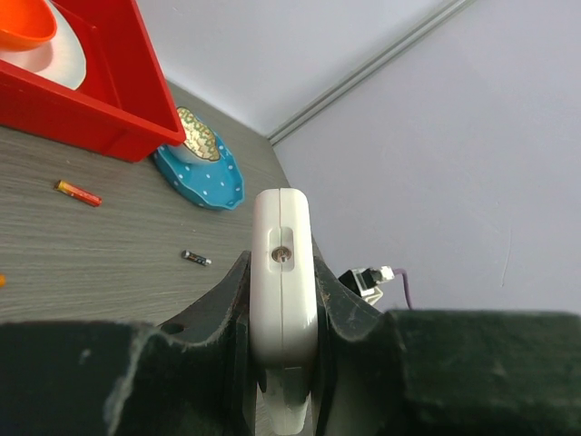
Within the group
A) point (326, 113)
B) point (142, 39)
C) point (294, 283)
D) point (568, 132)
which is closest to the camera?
point (294, 283)

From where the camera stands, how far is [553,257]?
66.9cm

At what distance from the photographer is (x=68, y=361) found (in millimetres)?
32

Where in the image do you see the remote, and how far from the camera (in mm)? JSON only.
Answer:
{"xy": [282, 213], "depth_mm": 100}

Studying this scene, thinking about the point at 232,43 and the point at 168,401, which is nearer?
the point at 168,401

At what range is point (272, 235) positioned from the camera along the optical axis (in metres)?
0.096

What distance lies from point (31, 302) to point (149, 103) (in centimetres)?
29.3

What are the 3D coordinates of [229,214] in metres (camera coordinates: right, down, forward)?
(-0.103, -0.008, 0.591)

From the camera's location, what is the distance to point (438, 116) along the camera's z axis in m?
0.806

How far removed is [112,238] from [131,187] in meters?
0.086

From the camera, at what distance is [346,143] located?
2.964 feet

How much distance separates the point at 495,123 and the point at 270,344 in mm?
832

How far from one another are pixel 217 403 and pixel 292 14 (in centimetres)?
75.3

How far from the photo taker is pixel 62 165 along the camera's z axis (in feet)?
1.198

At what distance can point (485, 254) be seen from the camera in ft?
2.375

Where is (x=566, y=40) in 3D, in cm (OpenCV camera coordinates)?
(55.3, -36.0, 70.9)

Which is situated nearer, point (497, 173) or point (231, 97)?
point (497, 173)

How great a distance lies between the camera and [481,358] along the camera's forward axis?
1.27 inches
